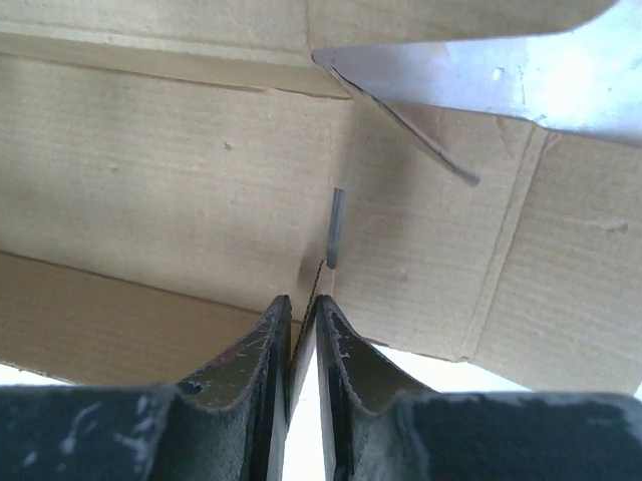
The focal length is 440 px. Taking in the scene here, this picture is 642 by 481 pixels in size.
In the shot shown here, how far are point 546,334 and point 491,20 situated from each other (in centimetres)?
10.2

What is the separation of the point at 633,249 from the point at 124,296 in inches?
7.24

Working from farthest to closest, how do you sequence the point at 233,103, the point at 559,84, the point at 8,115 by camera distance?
the point at 8,115 > the point at 233,103 > the point at 559,84

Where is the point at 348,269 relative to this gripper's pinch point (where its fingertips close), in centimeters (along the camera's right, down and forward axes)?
(1.6, -1.1, 0.9)

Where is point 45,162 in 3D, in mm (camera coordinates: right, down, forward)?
(-109, -31, 169)

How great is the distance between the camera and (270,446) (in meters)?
0.078

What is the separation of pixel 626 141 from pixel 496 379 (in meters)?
0.094

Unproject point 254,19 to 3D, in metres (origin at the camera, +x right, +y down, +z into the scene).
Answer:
(-0.020, -0.065, 0.128)

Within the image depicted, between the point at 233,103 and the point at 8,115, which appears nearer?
the point at 233,103

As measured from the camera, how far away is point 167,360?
16.0 cm

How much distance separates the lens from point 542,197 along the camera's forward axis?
0.132 m

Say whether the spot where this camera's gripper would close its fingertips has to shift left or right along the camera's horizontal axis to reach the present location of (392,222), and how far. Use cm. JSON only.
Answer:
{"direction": "right", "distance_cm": 3.0}

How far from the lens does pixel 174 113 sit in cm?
14.8

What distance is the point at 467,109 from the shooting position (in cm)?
12.8

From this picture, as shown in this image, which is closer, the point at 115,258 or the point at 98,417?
the point at 98,417

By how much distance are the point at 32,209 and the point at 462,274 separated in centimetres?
17.5

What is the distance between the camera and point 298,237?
157mm

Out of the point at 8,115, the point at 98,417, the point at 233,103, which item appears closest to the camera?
the point at 98,417

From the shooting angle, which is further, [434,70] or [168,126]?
[168,126]

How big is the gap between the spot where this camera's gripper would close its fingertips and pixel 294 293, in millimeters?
19

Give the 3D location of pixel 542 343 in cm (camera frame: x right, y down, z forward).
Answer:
(7.7, 3.6, 15.1)

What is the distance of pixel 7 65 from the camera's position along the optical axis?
0.506ft

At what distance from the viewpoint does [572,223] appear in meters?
0.132

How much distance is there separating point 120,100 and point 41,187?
57 millimetres

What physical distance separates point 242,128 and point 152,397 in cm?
12.3

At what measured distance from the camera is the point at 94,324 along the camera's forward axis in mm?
169

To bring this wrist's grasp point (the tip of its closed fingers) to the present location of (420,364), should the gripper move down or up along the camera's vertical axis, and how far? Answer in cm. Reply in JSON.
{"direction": "down", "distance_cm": 2.7}
